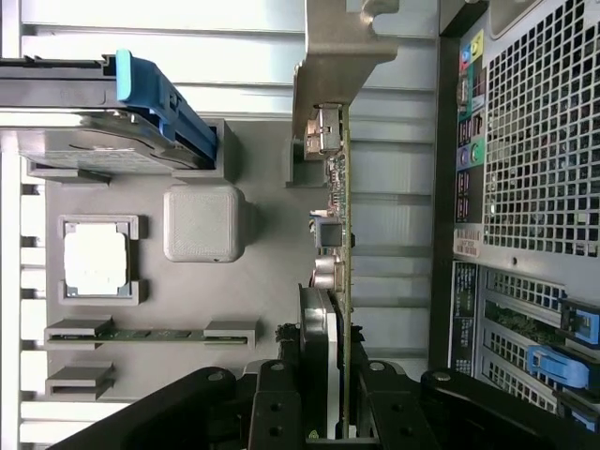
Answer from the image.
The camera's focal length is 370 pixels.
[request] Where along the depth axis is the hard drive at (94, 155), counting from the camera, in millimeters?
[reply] 185 millimeters
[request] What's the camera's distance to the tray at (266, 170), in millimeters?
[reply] 278 millimeters
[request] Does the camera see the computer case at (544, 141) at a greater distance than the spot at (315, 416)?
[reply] yes
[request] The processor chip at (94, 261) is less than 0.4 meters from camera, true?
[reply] yes
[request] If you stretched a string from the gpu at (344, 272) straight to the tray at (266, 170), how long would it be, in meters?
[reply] 0.162 meters
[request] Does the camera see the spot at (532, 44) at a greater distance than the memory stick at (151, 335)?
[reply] no
